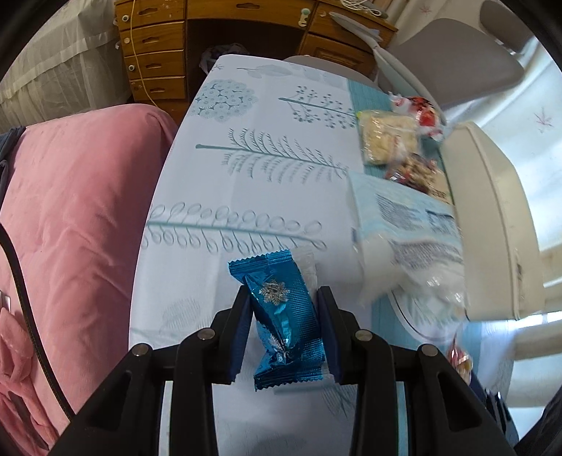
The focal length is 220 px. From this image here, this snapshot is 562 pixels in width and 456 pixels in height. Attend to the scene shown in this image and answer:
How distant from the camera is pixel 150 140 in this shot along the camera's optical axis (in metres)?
0.368

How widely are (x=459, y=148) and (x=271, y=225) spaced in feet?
1.044

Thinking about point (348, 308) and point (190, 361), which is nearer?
point (190, 361)

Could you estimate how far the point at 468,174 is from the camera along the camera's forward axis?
0.235 meters

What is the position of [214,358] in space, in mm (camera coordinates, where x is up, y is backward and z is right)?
(-45, -66, -23)

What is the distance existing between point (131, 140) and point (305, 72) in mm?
330

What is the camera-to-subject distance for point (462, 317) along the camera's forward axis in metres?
0.204

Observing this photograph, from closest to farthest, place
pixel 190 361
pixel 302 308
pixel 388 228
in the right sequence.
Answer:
pixel 190 361
pixel 302 308
pixel 388 228

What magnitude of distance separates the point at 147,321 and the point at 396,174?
282 millimetres

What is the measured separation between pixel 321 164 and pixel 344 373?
0.664 ft

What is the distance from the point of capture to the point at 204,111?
0.721 feet

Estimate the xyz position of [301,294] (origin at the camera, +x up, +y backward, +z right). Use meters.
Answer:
(-0.033, -0.108, 0.010)

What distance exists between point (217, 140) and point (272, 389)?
232mm

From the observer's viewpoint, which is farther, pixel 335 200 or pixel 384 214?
pixel 335 200

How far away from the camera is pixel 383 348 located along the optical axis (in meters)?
0.064

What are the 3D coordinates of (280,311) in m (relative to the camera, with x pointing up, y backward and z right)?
(-0.040, -0.101, 0.000)

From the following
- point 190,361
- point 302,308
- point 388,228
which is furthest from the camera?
point 388,228

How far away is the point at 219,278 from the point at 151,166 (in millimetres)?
348

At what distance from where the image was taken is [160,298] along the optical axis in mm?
149

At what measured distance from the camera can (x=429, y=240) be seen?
0.571 feet

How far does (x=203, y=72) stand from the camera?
3.212ft

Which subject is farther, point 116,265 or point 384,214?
point 116,265

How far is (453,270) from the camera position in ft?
0.537
